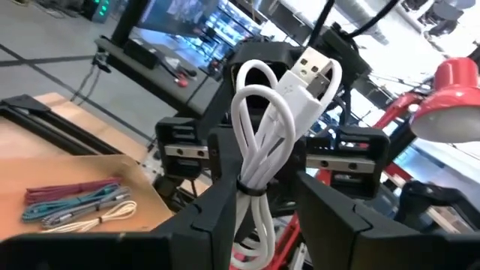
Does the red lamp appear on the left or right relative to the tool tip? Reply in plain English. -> Right for the red lamp.
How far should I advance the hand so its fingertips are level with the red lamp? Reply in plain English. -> The red lamp is 26.4 cm ahead.
